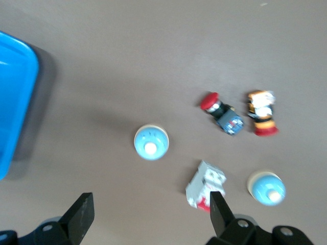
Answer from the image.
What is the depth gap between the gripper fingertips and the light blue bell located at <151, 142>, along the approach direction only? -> about 0.169 metres
